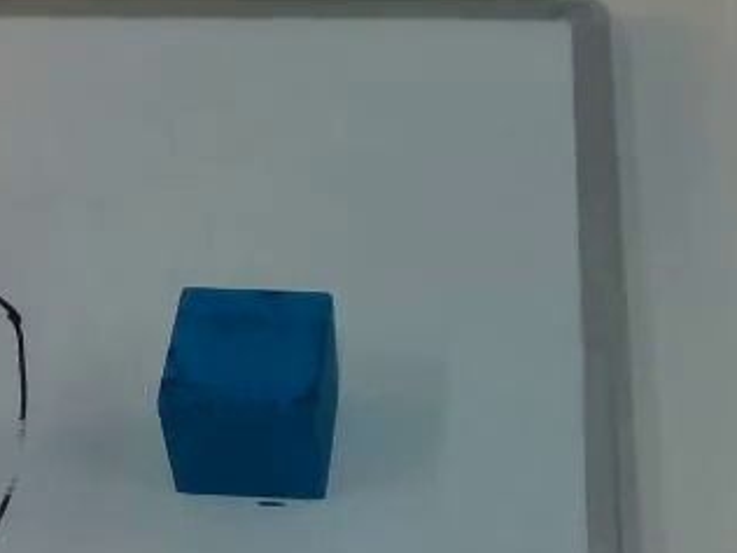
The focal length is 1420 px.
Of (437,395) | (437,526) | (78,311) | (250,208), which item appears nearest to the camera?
(437,526)

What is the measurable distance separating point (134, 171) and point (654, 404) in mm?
237

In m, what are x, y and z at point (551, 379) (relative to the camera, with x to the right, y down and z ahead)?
(0.065, 0.037, 0.505)

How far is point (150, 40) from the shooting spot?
25.97 inches

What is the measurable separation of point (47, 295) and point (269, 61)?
0.161 meters

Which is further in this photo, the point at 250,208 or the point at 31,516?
the point at 250,208

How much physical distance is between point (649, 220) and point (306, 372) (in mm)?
190

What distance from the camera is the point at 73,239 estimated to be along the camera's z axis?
22.40 inches

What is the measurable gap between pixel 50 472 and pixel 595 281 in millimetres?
214

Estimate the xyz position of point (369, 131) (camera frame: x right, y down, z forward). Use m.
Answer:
(0.001, -0.061, 0.607)

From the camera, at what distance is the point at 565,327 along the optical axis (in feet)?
1.716

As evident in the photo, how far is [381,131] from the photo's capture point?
1.991 feet

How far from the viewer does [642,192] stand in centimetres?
58.1

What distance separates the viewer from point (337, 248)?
55.8 cm

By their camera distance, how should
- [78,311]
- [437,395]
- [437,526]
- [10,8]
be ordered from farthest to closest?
[10,8]
[78,311]
[437,395]
[437,526]

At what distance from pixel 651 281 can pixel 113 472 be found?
0.215 m

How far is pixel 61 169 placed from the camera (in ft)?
1.965

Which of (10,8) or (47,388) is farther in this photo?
(10,8)

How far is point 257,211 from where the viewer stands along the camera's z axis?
57.6 cm

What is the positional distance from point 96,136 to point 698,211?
252 millimetres

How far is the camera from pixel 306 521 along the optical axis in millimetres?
466

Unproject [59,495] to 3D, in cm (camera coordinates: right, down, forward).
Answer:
(-10.5, 7.4, 47.9)

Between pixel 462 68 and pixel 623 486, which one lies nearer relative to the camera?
pixel 623 486
